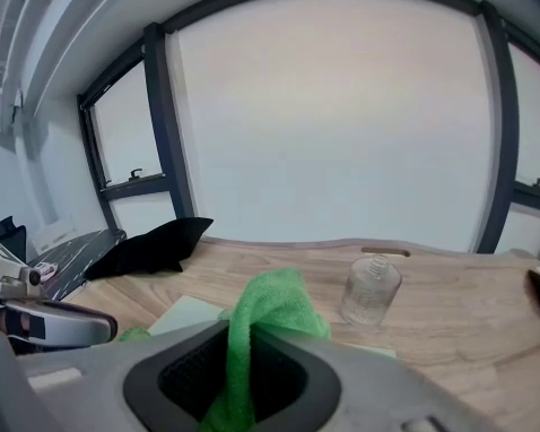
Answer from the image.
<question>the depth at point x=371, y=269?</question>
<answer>Close to 19.6cm.</answer>
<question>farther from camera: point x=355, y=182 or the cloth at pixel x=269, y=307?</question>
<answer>I'd go with point x=355, y=182.</answer>
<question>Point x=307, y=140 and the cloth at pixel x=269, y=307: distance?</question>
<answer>~73.4cm</answer>
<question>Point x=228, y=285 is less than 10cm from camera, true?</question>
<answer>no</answer>
